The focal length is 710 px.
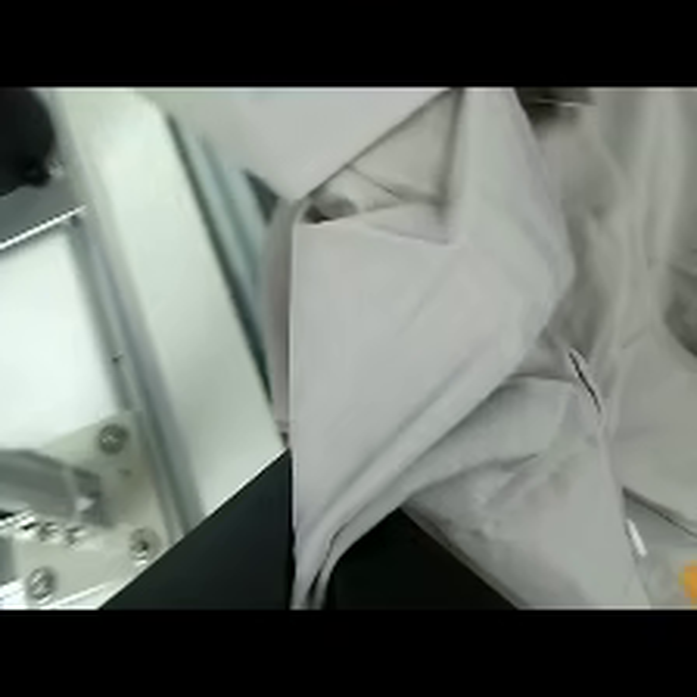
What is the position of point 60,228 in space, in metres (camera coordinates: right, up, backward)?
(-0.186, 0.122, -0.551)

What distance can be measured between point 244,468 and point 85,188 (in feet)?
0.865

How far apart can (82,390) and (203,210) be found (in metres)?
0.160

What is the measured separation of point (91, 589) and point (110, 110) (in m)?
0.374

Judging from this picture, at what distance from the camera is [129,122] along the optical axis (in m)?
0.571

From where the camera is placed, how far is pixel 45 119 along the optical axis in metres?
0.572

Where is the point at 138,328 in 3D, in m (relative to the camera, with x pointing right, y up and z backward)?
(-0.117, 0.042, -0.510)

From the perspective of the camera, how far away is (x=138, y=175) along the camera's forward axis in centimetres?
55.4

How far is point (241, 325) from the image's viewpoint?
490 millimetres

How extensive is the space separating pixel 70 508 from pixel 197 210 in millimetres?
236

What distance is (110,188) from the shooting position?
1.823ft

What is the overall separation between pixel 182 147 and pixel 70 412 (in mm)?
222

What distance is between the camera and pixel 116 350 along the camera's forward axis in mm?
507

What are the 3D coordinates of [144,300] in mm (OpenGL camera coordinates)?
(-114, 63, -517)

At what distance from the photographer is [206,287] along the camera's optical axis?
508 mm

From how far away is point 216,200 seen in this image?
0.531 m

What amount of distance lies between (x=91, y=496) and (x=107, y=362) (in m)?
0.098

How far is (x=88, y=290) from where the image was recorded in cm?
52.9
